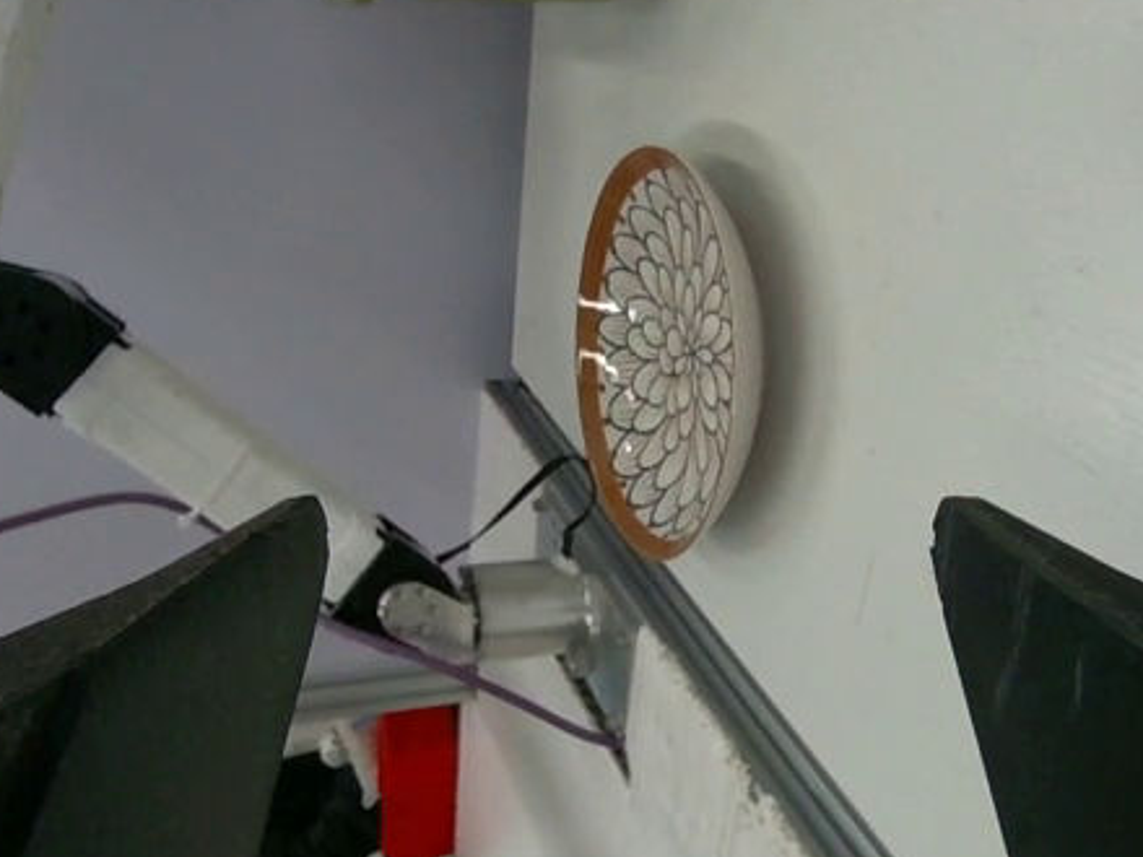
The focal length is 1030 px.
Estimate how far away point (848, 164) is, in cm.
39.9
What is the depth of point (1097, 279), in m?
0.285
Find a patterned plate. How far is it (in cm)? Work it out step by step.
Location: (668, 310)
Edge pixels: (668, 151), (668, 557)
Apparent size = 557 - 151 = 406 px
Physical size ≈ 19.2 cm
Depth = focal length × physical size / apparent size = 1030 × 19.2 / 406 = 48.7 cm
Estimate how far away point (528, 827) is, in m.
0.855
